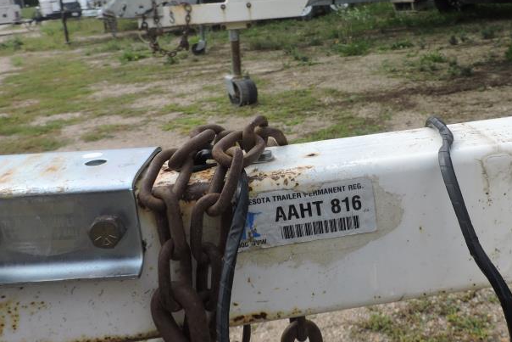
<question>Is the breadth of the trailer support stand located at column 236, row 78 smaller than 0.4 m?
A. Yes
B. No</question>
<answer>A</answer>
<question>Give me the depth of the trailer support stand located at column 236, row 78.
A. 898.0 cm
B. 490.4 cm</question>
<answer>B</answer>
